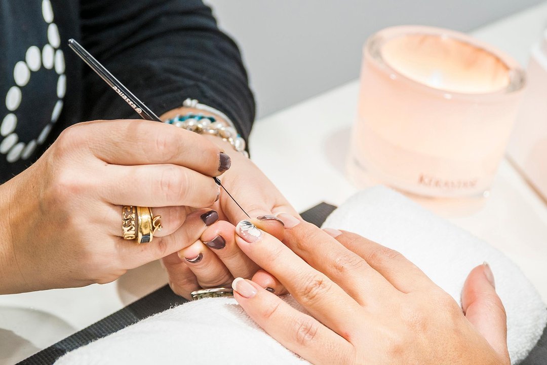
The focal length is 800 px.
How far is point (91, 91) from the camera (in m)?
0.603
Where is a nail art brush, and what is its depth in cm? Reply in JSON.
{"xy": [125, 94], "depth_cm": 43.4}
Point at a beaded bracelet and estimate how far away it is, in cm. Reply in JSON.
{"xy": [209, 129], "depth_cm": 52.9}
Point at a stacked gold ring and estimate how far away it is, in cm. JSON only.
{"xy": [139, 224], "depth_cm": 41.6}
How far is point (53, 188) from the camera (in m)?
0.402
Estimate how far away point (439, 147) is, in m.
0.585
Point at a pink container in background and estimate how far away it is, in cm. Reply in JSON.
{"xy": [433, 111], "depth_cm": 56.9}
